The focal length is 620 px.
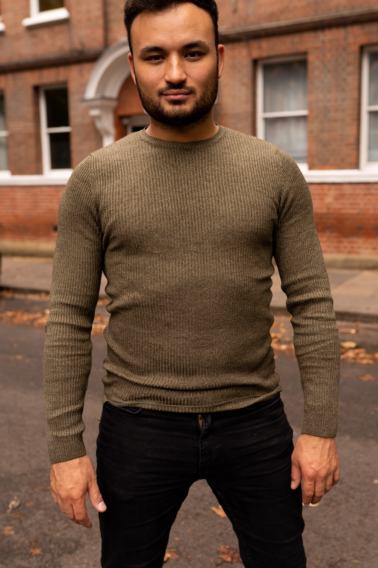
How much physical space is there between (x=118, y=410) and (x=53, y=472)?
0.81ft

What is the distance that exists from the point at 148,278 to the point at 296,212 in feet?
1.53

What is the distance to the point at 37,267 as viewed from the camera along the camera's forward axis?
13.5 m

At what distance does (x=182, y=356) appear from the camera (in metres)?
1.71

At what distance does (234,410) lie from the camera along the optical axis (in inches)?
69.0

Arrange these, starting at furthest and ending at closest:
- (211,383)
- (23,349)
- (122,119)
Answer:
(122,119)
(23,349)
(211,383)

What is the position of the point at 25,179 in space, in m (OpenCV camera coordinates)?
(-4.02, -2.56, 15.13)

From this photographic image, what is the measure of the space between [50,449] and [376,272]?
10.1 meters

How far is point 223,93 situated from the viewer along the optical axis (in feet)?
40.3

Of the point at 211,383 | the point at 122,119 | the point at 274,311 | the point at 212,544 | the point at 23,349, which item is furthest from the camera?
the point at 122,119

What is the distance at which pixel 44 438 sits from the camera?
440cm

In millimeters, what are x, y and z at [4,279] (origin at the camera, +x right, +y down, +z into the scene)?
(-3516, -78, 11742)

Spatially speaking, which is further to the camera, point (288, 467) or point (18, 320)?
point (18, 320)

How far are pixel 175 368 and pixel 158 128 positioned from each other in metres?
0.68

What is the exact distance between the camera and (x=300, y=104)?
1196 cm

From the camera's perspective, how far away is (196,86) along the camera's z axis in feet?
5.49

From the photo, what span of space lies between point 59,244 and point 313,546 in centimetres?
214

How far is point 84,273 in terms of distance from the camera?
1.74 m

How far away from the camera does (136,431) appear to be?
174cm

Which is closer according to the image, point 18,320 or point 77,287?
point 77,287

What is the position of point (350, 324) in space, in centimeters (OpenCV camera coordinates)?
(203, 50, 776)

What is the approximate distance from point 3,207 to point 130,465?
1492 cm

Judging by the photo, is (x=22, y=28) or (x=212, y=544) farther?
(x=22, y=28)
